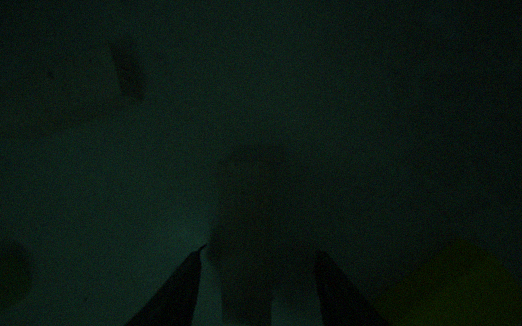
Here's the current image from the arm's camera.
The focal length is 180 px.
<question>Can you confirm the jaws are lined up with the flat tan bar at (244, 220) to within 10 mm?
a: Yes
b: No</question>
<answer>b: No</answer>
